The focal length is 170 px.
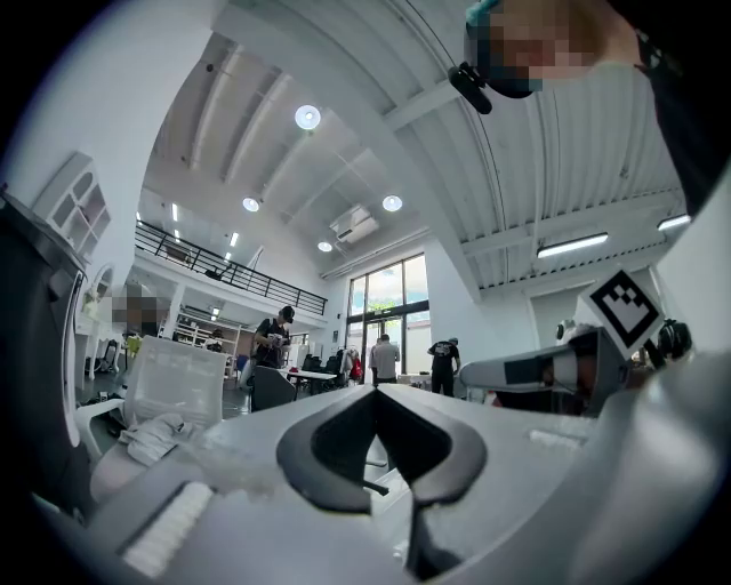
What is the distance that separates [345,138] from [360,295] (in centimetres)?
478.9

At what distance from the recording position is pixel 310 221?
5607 millimetres

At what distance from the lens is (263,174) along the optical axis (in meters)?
4.013

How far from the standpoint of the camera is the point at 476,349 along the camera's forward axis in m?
3.256

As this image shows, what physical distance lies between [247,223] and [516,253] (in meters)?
7.059

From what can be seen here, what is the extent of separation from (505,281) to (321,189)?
533.1cm

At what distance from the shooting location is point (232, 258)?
4658 mm

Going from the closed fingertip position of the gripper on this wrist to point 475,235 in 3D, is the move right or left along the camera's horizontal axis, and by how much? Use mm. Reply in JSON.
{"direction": "right", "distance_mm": 1449}

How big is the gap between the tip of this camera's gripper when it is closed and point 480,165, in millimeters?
1962

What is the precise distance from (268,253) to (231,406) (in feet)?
16.381

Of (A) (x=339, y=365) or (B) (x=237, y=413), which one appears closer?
(B) (x=237, y=413)

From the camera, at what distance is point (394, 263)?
5.681 m

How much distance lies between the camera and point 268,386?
1225 mm

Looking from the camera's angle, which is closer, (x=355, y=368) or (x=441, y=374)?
(x=441, y=374)

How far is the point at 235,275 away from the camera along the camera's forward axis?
454.5 cm

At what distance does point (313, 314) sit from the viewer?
20.904 feet

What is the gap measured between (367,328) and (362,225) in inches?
131.15

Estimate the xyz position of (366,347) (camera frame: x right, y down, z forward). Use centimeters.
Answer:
(-13.1, 161.0, 533.6)

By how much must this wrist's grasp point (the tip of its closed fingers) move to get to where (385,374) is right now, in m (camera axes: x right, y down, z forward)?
(0.266, 1.329, 2.822)

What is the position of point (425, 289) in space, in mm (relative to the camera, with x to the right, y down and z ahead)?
(1546, -216, 4681)

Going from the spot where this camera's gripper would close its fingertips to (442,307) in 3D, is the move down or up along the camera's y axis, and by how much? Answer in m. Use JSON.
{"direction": "down", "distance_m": 0.205}

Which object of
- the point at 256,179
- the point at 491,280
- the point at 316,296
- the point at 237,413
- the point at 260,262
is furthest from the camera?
the point at 316,296

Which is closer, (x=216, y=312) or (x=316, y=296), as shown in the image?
(x=216, y=312)

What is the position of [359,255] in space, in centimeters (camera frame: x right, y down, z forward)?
(-38.6, -148.0, 593.5)

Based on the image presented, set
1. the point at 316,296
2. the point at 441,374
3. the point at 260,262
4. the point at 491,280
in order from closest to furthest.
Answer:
the point at 441,374 < the point at 491,280 < the point at 260,262 < the point at 316,296

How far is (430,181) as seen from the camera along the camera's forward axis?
143.3cm

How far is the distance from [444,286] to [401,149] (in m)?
3.628
